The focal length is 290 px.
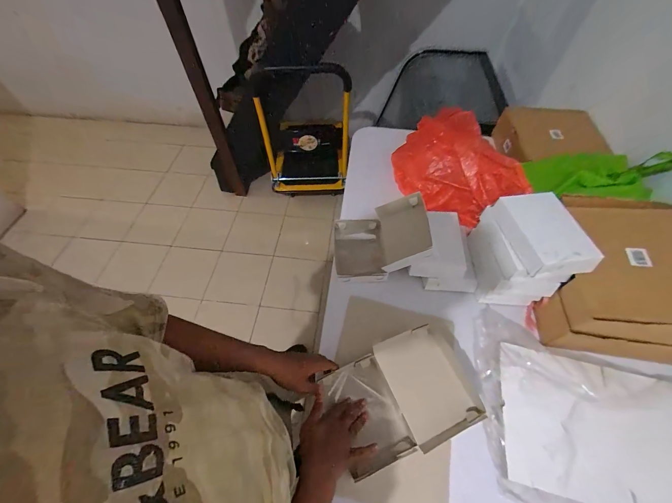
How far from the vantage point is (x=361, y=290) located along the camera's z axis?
67.4 cm

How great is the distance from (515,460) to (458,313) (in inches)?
10.60

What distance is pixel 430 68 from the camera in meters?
1.359

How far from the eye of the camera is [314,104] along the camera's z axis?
1.217 m

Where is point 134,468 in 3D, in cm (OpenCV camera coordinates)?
(-12.0, 12.9, 17.0)

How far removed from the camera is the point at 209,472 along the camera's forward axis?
216mm

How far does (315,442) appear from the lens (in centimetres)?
44.1

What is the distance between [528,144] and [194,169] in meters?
1.670

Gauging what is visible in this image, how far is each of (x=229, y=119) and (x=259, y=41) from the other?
410 mm

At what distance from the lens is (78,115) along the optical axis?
190.0cm

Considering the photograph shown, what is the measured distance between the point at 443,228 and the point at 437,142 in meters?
0.259

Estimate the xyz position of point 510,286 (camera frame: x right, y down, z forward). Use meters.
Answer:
(0.344, 0.068, 0.561)

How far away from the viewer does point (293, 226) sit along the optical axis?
1.578 metres

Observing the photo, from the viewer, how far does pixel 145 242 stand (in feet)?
5.031

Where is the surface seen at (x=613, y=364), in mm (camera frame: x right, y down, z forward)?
(551, 224, 567)

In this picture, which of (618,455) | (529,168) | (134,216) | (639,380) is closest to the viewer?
(618,455)

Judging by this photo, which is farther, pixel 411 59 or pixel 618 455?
pixel 411 59

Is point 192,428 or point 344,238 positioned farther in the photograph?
point 344,238

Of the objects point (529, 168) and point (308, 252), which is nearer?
point (529, 168)

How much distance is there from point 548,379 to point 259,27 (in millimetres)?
1344

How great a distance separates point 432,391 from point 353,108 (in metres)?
1.626

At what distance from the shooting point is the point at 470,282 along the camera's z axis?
65.5 cm

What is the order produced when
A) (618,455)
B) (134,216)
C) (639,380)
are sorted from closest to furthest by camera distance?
(618,455) < (639,380) < (134,216)
